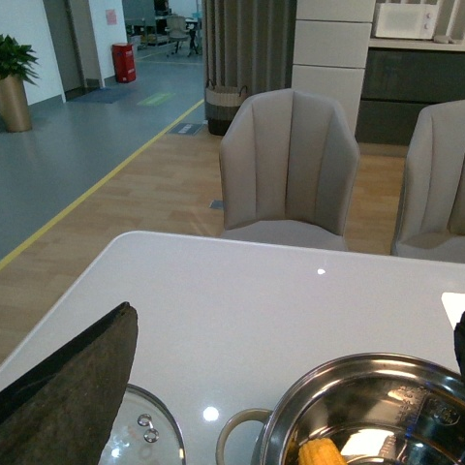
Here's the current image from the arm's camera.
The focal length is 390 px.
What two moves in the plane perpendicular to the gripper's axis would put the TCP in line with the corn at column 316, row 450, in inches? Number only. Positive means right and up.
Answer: 1.7, -10.6
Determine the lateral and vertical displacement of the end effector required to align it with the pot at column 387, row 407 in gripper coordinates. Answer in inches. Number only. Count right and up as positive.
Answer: 4.6, -10.3
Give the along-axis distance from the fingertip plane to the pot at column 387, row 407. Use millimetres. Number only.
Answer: 165
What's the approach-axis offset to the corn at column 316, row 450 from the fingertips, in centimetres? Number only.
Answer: 12.6
